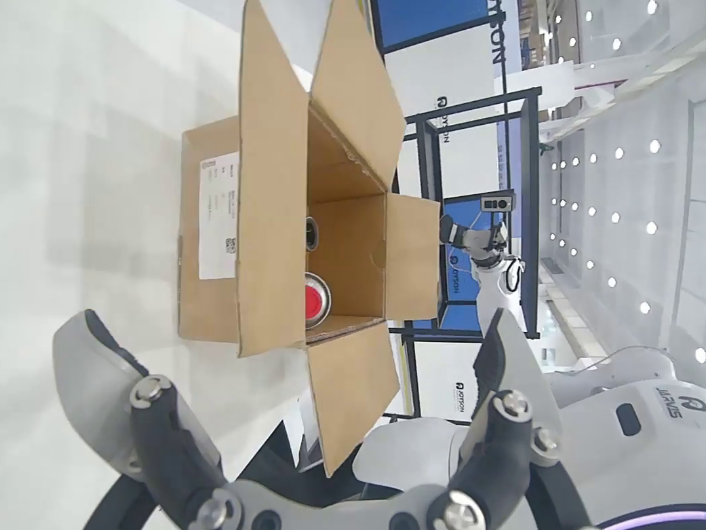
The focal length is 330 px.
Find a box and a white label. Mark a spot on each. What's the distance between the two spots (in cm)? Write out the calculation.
Box: at (296, 154), depth ≈ 25.8 cm
White label: at (218, 174), depth ≈ 34.0 cm
Gap in the image plane ≈ 9.5 cm
Depth gap = 34.0 - 25.8 = 8.2 cm
Distance = sqrt(gap in the image plane^2 + depth gap^2) = sqrt(9.5^2 + 8.2^2) = 12.5 cm
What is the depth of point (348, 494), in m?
0.650
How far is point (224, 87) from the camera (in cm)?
41.3
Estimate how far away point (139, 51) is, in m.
0.301
